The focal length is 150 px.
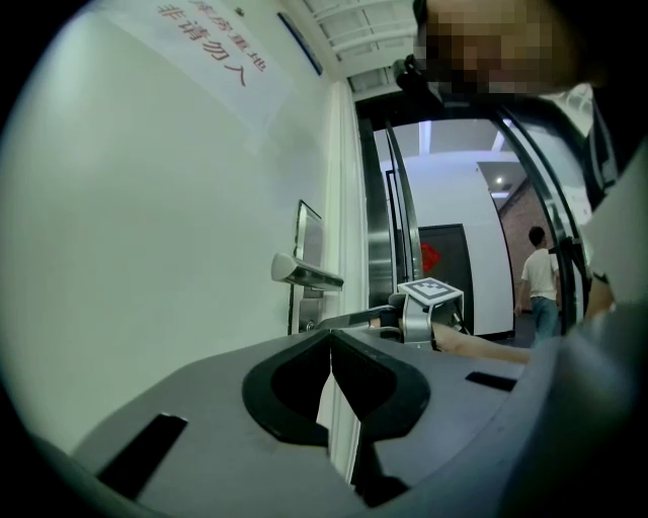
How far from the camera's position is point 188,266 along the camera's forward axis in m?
0.098

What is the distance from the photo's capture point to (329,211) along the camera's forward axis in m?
0.322

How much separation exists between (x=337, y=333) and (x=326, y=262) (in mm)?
200

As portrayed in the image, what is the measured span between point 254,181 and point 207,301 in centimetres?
14.1

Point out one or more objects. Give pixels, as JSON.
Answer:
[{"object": "person", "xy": [537, 278]}]

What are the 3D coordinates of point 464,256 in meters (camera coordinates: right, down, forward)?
(3.605, -0.046, 3.168)

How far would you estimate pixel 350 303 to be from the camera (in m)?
0.307

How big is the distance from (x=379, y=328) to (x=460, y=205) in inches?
200.44

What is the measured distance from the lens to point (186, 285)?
0.312 feet

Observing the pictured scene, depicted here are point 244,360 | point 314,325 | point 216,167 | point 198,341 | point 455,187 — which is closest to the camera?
point 244,360

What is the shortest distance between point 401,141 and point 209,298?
5.465m

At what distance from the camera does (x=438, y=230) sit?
11.892 ft

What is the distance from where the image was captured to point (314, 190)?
0.287m

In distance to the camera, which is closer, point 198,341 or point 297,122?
point 198,341

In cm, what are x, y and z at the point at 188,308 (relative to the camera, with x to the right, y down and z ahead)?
(-10.9, 4.0, 9.4)

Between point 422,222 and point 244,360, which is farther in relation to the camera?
point 422,222

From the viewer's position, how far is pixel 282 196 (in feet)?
0.679

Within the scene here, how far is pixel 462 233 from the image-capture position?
3.322m
